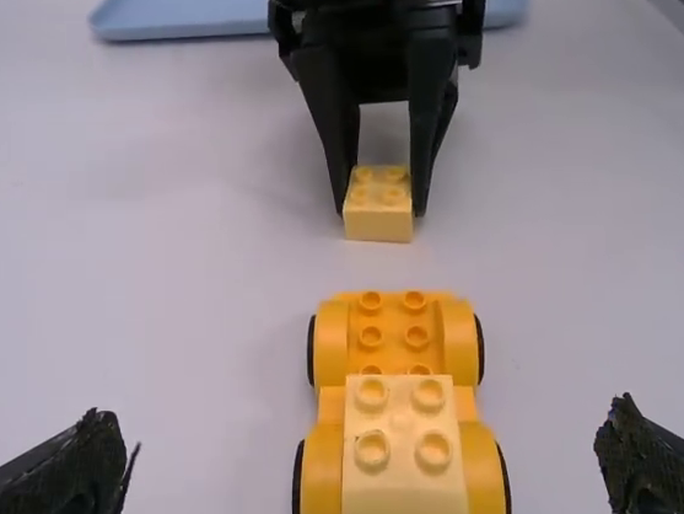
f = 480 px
How far off is pixel (671,449) from whoever took this picture in cm? Just the number. 7.2
For this image, determine the depth of pixel (647,308). In cm, please. Just the number. 20.0
How far from the camera would you say pixel (375,408) is in cm? Just the number. 13.2
Now find how far pixel (626,26) is from pixel (375,408). In cm, please. Just the number. 41.4
Pixel (618,471) vs pixel (87,252): is the first one nearer the camera? Reply YES or NO. YES
What's the camera depth reading for pixel (626,26) in cm? Just the number. 39.0
Find the depth of pixel (335,253). In cm, please. Just the number. 23.1
